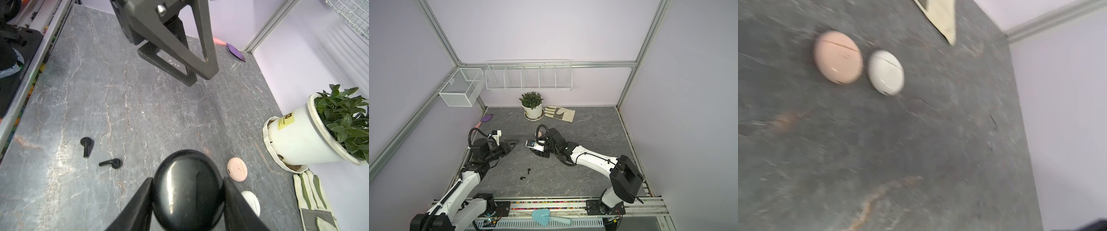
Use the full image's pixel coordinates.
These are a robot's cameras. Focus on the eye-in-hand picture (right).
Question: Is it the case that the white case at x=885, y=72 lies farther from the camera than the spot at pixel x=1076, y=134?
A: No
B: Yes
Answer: A: No

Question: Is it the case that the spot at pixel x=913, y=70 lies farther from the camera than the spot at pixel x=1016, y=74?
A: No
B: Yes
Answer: A: No

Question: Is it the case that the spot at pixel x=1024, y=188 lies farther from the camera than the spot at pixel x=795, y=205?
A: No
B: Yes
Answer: B: Yes

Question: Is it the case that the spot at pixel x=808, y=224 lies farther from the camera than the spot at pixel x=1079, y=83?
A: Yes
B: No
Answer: B: No

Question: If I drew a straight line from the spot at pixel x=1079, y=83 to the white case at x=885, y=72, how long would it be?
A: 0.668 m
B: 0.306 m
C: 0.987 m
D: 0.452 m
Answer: A: 0.668 m

